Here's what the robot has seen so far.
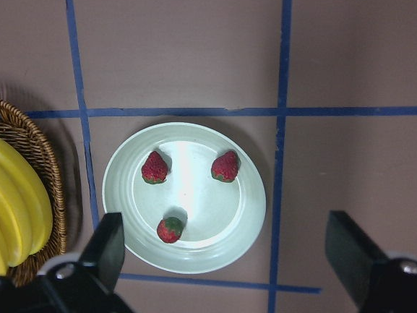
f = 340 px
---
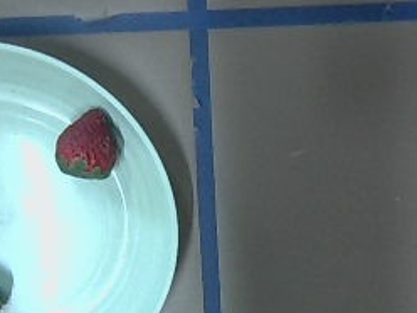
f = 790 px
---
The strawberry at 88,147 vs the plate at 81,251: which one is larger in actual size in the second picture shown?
The plate.

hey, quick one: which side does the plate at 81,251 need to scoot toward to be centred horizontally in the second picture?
Right.

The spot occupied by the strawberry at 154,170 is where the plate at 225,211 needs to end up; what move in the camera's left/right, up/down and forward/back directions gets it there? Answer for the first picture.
Left: 8.3 centimetres, up: 5.4 centimetres, back: 2.6 centimetres.

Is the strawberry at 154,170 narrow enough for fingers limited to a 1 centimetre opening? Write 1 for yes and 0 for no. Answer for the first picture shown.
0

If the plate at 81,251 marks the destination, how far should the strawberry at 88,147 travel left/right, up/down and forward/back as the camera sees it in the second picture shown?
Left: 1.3 centimetres, down: 5.3 centimetres, forward: 4.1 centimetres.

